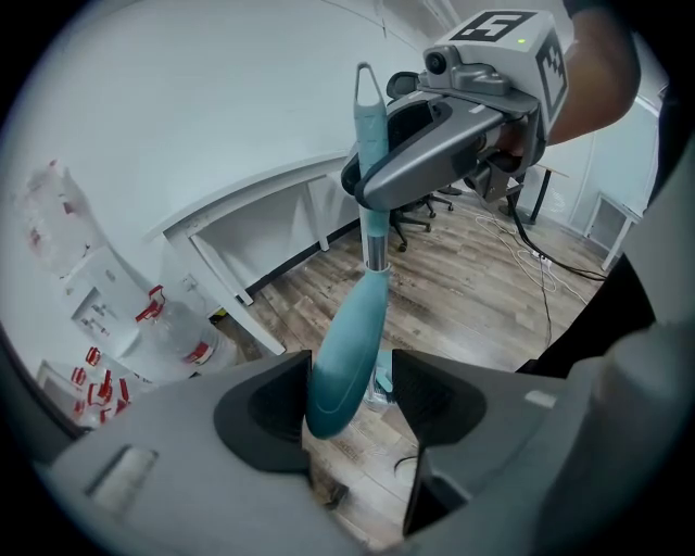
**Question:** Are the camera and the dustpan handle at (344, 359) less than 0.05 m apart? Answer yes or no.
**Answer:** no

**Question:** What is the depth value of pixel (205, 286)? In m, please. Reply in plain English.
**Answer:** In this image, the depth of pixel (205, 286) is roughly 0.399 m.

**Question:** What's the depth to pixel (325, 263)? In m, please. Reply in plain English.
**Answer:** The camera is separated from pixel (325, 263) by 1.257 m.

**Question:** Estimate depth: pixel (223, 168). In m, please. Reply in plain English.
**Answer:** From the viewpoint of this photo, pixel (223, 168) is 0.644 m away.

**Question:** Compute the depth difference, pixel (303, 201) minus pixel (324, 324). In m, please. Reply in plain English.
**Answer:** In this image, pixel (303, 201) is behind pixel (324, 324) by roughly 0.203 m.

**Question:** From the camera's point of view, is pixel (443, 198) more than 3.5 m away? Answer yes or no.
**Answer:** no

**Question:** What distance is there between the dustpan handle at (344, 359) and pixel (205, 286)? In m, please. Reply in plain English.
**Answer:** The vector from the dustpan handle at (344, 359) to pixel (205, 286) has a length of 0.530 m.

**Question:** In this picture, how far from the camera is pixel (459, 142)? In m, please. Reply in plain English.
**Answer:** By my estimate, pixel (459, 142) is 0.060 m from the camera.

